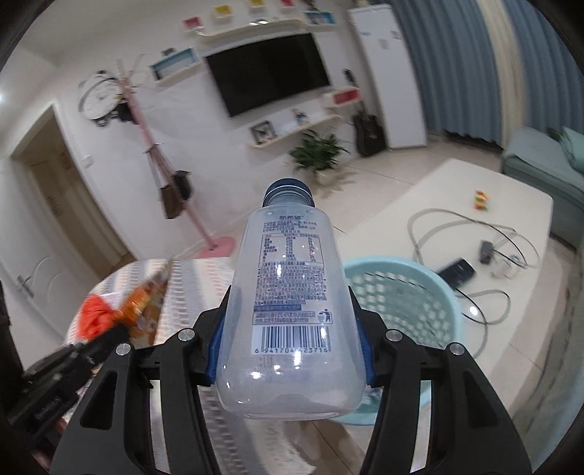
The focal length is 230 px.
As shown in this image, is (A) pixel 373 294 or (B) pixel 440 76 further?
(B) pixel 440 76

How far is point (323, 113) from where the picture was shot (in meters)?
2.013

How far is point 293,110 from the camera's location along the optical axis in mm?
1873

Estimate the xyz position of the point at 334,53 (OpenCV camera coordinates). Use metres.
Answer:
(0.450, -1.951, 1.763)

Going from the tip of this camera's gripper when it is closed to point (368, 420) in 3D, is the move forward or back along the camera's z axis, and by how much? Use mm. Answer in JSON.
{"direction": "forward", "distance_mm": 50}

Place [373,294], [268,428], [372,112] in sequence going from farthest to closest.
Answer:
[372,112]
[373,294]
[268,428]

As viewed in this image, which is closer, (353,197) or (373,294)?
(373,294)

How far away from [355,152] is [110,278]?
2506 mm

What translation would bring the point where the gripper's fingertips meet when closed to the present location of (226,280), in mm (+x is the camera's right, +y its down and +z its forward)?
(-114, 37, 245)

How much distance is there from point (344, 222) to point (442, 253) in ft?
3.248

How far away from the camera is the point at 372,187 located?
1.813 metres

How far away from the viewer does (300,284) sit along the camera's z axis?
8.9 cm

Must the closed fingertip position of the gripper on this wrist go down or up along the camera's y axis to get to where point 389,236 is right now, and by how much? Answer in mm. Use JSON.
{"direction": "up", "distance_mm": 40}

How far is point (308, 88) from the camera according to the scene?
1776 millimetres

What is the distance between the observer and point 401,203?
0.880 metres

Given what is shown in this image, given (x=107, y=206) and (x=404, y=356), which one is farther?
(x=107, y=206)

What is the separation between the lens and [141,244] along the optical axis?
1722 millimetres

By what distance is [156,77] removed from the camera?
117.8 cm

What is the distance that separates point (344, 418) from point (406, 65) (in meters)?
2.618

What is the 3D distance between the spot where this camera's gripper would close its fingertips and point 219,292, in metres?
0.249

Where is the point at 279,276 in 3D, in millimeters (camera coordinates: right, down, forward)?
(-5, 16, 92)

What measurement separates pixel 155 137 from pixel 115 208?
693 mm

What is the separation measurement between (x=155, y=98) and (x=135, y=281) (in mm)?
1672

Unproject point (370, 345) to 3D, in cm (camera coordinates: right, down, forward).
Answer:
(2.9, 4.0, 7.4)

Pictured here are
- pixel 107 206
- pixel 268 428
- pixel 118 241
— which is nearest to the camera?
pixel 268 428

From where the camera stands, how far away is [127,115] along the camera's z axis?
43.49 inches

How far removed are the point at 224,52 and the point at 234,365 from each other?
6.755 ft
